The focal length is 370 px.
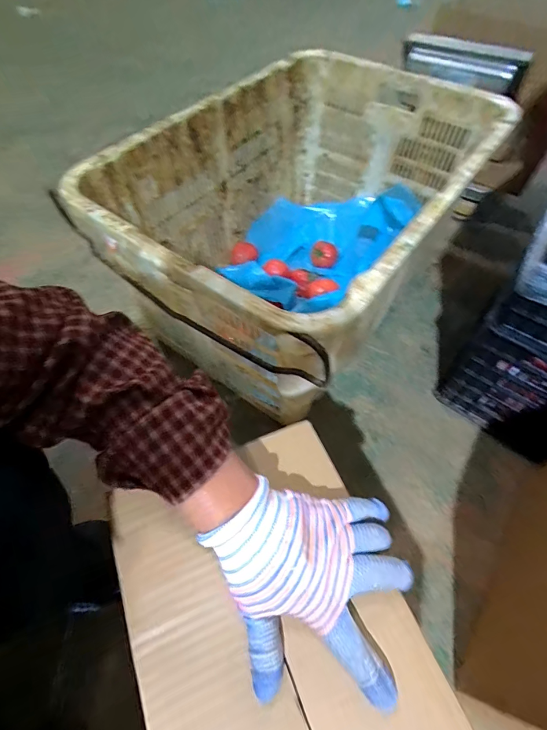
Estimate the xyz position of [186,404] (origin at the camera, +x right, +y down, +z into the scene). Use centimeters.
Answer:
(-6.2, 2.8, 26.1)

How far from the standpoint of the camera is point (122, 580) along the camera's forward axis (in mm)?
288

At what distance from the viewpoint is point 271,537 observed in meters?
0.258

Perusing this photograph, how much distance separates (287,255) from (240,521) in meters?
0.765

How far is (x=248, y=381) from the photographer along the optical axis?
0.623m

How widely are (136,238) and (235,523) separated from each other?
0.362 m

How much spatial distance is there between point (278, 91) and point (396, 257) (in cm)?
54.5

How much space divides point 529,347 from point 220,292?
457 mm

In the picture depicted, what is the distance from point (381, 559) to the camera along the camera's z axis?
0.285 m

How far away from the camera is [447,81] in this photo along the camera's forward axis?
70.2 centimetres

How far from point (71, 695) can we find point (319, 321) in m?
0.585

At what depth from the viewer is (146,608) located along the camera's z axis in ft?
0.918

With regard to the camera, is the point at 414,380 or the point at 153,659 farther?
the point at 414,380

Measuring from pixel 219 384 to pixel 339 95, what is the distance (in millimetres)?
666

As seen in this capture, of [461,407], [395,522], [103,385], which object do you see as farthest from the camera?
[461,407]

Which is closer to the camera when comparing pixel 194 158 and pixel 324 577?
pixel 324 577

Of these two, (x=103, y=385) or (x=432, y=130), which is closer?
(x=103, y=385)

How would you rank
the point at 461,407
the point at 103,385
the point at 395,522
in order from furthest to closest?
1. the point at 461,407
2. the point at 395,522
3. the point at 103,385

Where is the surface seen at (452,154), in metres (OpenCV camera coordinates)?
(0.374, -0.440, 0.767)

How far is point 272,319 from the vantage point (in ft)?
1.257

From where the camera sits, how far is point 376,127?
0.809 meters

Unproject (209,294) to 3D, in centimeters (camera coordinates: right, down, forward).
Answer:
(-7.3, -8.0, 41.8)

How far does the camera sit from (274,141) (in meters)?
0.811
